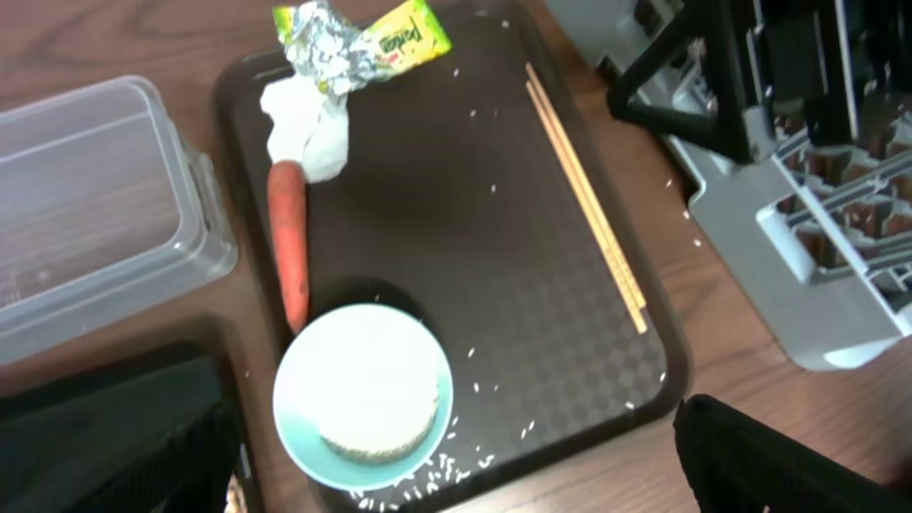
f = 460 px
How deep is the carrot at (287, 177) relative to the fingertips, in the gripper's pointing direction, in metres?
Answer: The carrot at (287, 177): 0.287 m.
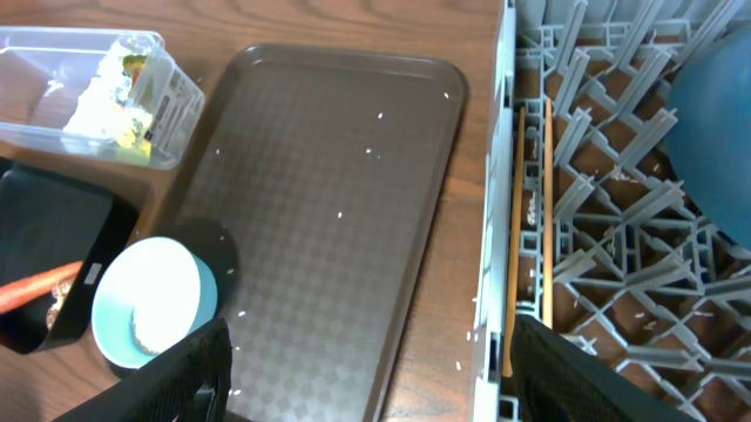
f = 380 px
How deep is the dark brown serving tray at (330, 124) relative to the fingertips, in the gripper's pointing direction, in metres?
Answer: The dark brown serving tray at (330, 124): 0.355 m.
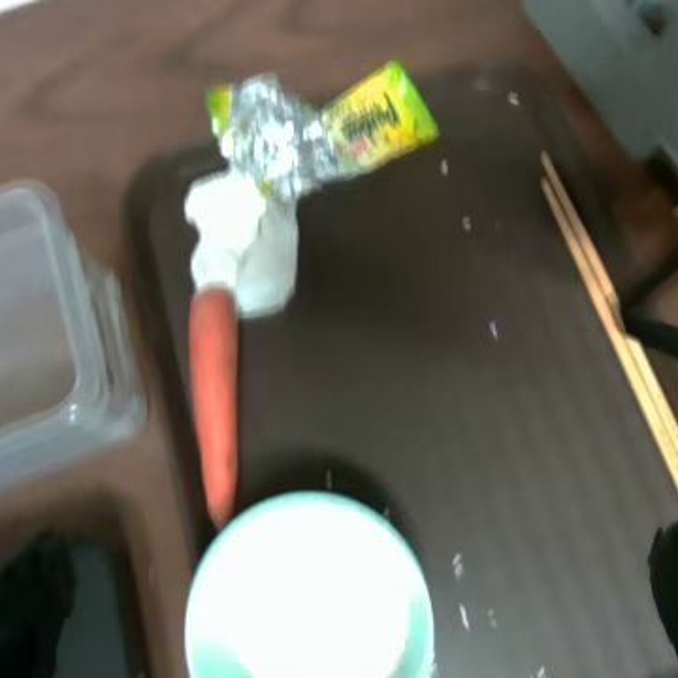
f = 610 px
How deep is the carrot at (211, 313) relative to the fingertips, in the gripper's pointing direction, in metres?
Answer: The carrot at (211, 313): 0.261 m.
